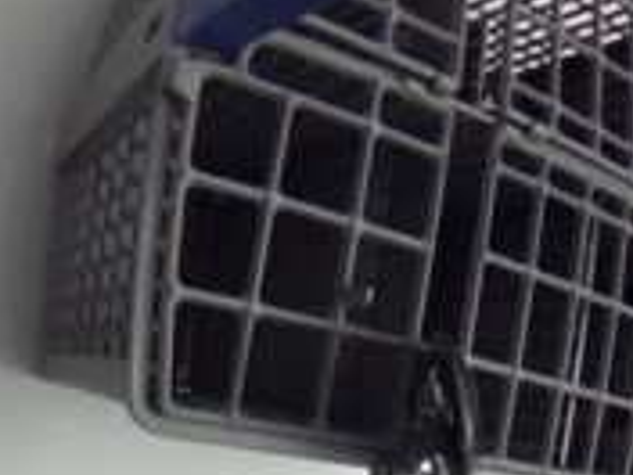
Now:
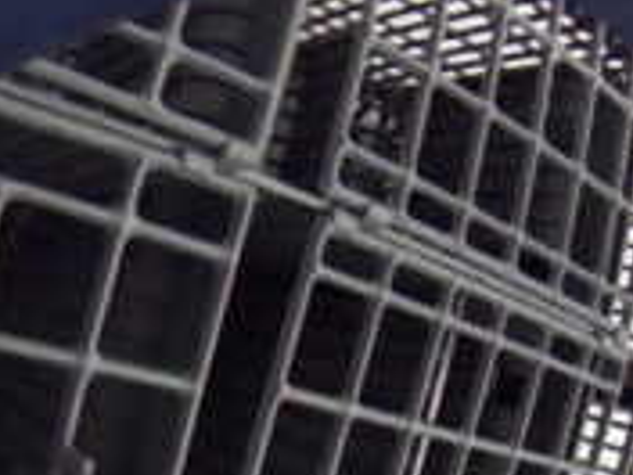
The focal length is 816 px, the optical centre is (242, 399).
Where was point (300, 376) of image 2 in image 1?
[495, 245]
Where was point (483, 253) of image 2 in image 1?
[612, 162]
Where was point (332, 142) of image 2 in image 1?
[502, 79]
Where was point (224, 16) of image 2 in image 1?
out of view
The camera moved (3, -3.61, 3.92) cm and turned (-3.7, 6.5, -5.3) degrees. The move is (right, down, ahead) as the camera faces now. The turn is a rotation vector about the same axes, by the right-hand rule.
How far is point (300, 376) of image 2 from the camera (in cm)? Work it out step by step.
Same point in image 1: (495, 245)
Lens distortion: too large to triangulate
Depth ≈ 13.2 cm
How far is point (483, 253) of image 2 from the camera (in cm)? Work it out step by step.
Same point in image 1: (612, 162)
Lens distortion: too large to triangulate
Depth ≈ 14.2 cm
